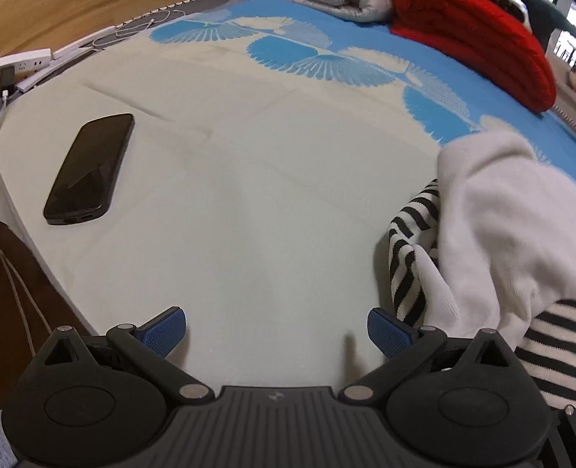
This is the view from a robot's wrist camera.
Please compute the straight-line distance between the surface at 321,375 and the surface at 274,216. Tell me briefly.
The distance is about 13.9 centimetres.
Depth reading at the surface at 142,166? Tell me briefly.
I'd say 27.1 centimetres.
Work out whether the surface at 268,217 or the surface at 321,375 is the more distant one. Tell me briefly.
Probably the surface at 268,217.
